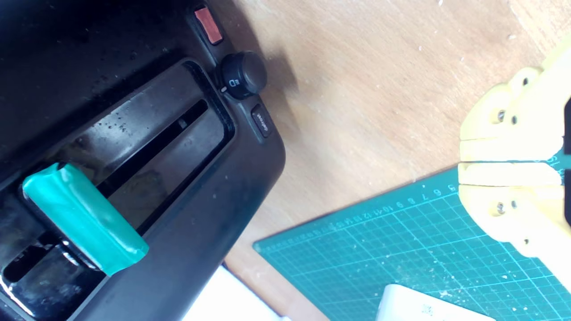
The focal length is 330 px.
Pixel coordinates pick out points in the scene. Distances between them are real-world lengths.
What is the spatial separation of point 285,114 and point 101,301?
0.786ft

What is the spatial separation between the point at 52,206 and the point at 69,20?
0.338 ft

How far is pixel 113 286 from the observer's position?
0.186 meters

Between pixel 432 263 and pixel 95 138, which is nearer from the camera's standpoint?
pixel 95 138

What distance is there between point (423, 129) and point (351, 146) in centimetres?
7.1

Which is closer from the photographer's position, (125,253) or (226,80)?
(125,253)

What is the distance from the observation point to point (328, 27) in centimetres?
27.5

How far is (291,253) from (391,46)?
13.45 inches

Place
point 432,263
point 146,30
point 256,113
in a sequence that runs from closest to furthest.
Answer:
point 146,30 → point 256,113 → point 432,263

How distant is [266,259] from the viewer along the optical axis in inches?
21.88

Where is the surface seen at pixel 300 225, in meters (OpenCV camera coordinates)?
(0.035, 0.080, 0.460)

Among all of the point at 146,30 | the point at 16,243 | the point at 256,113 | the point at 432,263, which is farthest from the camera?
the point at 432,263

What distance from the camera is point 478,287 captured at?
1.213ft

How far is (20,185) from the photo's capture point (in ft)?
0.510

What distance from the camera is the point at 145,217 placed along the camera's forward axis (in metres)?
0.205

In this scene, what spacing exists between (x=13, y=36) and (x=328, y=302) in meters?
0.531

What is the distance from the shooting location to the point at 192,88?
0.795 ft

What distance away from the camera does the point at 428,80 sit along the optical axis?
26.4 centimetres

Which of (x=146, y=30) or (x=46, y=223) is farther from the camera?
(x=146, y=30)

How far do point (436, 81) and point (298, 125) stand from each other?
0.456ft

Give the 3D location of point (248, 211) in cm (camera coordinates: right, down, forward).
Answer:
(-2.4, 3.7, 28.3)

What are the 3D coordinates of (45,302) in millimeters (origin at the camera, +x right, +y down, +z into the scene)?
(-114, 66, 163)

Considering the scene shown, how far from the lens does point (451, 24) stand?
0.233 m
